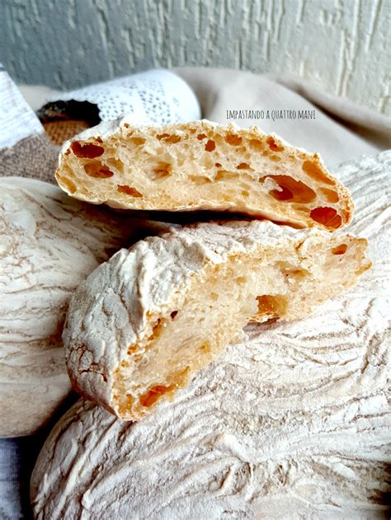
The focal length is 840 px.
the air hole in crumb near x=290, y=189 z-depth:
316 millimetres
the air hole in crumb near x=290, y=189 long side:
22 millimetres
